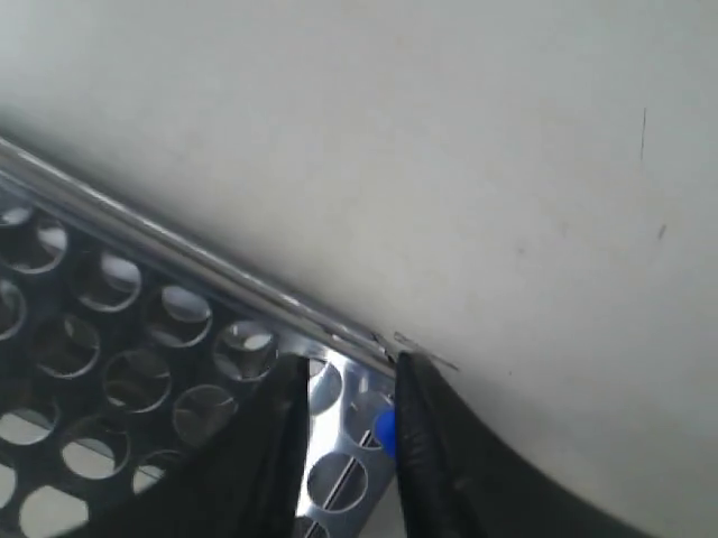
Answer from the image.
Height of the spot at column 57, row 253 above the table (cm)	9
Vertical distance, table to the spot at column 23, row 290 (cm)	9
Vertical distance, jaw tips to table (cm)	16
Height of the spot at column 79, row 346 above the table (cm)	9
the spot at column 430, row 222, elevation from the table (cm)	0
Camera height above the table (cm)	28
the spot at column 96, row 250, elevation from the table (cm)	9
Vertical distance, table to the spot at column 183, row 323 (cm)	9
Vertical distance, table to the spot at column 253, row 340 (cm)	9
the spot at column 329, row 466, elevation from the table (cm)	9
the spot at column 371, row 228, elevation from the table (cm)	0
